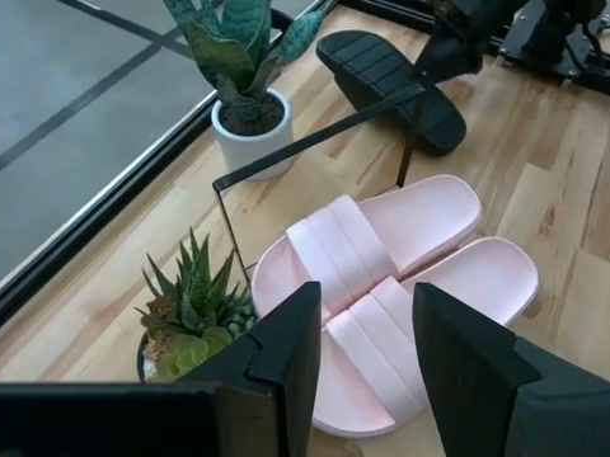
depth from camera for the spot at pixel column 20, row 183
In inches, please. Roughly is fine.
70 in
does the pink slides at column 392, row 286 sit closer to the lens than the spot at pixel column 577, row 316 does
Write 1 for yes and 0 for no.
1
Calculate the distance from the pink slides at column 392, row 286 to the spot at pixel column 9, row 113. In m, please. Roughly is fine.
2.26 m
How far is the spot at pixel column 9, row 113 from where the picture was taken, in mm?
1994 mm
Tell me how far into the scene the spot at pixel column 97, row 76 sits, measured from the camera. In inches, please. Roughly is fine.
83 in
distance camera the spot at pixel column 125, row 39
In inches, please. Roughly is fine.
89 in
